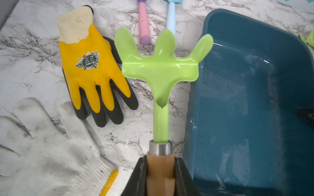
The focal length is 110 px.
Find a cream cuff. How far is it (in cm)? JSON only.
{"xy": [76, 25], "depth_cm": 21.2}
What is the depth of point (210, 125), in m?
0.230
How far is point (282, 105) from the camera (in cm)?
26.0
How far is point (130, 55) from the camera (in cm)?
9.0
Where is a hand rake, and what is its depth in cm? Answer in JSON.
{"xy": [160, 67], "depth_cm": 9.3}
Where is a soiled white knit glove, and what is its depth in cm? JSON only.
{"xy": [42, 144], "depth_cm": 17.5}
